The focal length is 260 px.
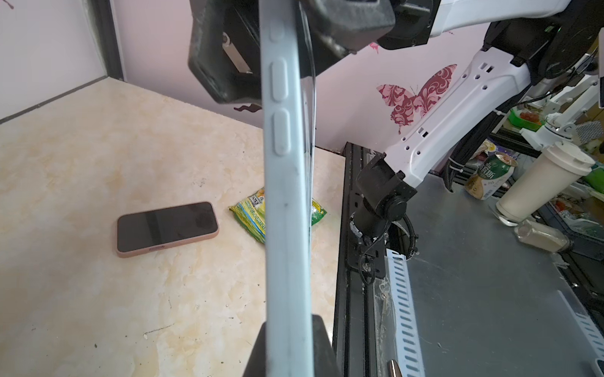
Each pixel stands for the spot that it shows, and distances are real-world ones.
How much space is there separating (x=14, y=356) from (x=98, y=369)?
8.6 cm

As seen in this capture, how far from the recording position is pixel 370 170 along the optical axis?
44.8 centimetres

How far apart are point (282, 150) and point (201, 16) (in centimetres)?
6.1

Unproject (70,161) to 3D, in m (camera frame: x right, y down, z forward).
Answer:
(-0.434, -0.048, 0.451)

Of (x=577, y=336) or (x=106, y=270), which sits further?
(x=577, y=336)

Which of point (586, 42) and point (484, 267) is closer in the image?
point (586, 42)

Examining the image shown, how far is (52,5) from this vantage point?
55.8 centimetres

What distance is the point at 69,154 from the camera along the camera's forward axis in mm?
459

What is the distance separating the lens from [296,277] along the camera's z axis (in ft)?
0.19

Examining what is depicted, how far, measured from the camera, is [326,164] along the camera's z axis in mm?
663

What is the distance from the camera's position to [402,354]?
369 mm

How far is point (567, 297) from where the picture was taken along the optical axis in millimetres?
548

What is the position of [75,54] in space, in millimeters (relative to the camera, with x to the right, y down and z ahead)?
(-596, -331, 634)

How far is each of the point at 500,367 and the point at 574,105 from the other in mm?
1108

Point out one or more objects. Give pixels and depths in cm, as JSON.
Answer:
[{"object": "pink-cased phone", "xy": [167, 227], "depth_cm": 39.9}]

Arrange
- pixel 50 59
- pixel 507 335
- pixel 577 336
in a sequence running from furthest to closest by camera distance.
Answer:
1. pixel 50 59
2. pixel 577 336
3. pixel 507 335

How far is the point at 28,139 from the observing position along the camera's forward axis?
45.8 centimetres

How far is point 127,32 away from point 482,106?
86.6cm
